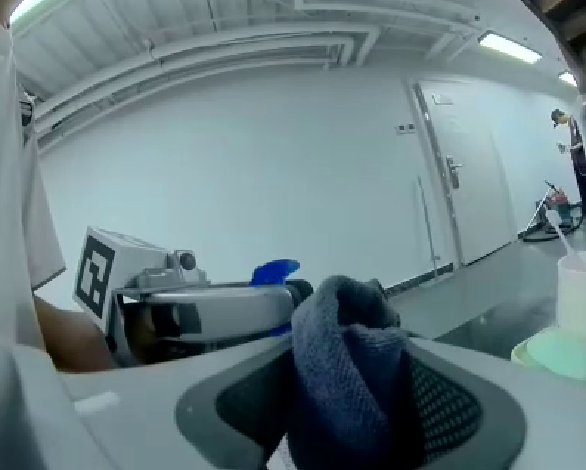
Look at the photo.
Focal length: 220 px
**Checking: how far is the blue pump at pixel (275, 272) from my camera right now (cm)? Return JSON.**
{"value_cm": 16.0}

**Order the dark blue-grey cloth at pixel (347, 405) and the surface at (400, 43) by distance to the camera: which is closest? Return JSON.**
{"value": "dark blue-grey cloth at pixel (347, 405)"}

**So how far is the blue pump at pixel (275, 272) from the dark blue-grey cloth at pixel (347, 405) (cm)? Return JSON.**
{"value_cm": 10.6}

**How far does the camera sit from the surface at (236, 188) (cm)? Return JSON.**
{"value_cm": 183.3}

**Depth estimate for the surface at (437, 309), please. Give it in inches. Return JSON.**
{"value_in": 51.2}

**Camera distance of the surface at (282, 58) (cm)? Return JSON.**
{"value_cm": 169.9}

